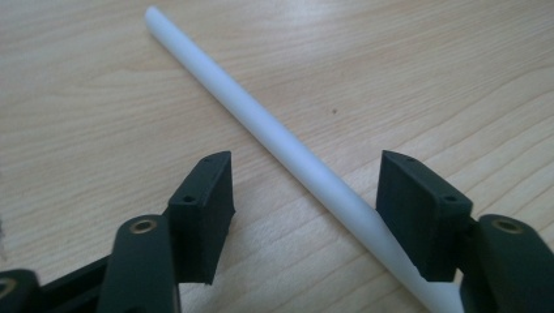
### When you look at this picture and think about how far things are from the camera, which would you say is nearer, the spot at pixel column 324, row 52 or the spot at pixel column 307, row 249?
spot at pixel column 307, row 249

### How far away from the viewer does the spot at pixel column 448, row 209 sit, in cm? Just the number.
6.6

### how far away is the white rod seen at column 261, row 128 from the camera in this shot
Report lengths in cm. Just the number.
12.1

